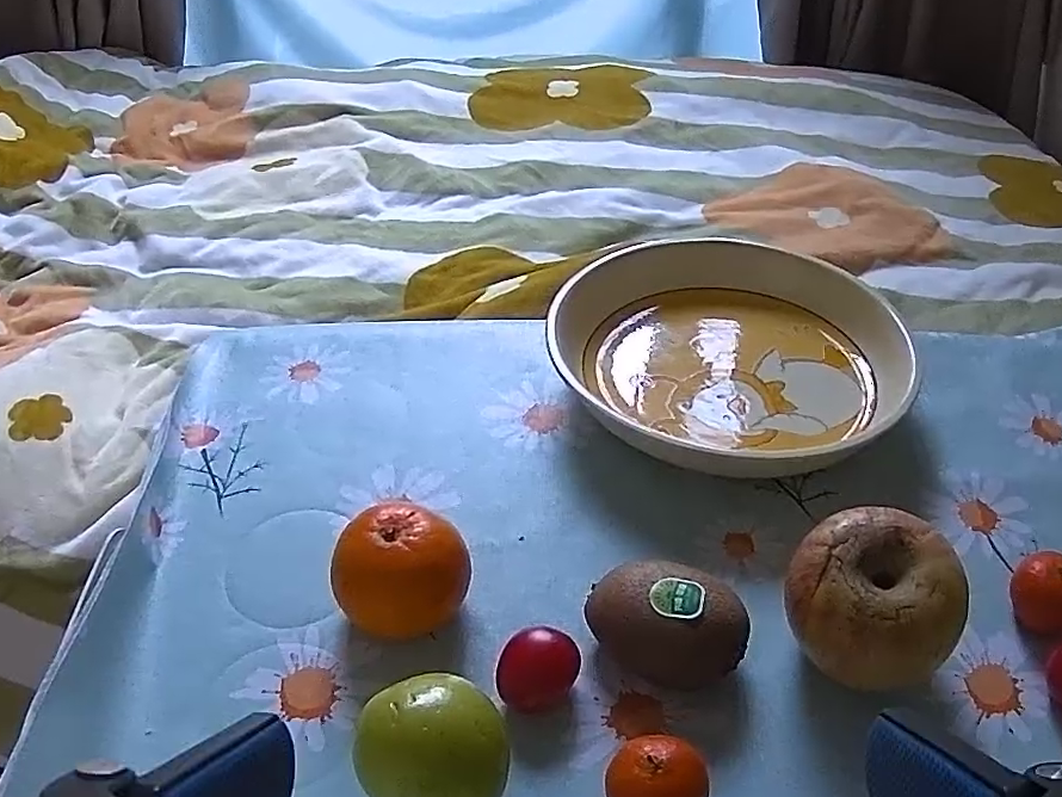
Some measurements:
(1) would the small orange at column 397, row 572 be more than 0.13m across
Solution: No
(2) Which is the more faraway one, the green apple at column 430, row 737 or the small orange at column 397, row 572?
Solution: The small orange
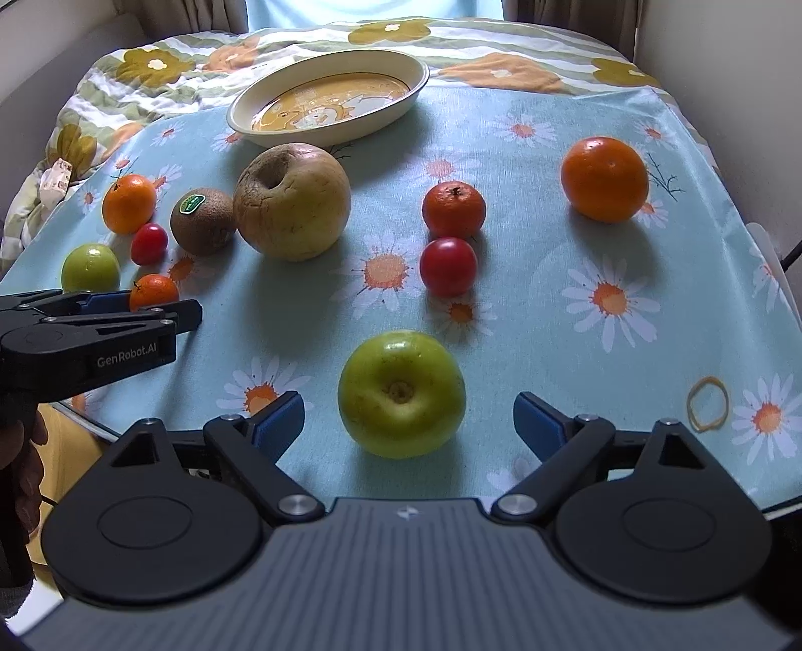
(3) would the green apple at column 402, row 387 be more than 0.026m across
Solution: Yes
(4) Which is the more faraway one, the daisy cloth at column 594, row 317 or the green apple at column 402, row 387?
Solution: The daisy cloth
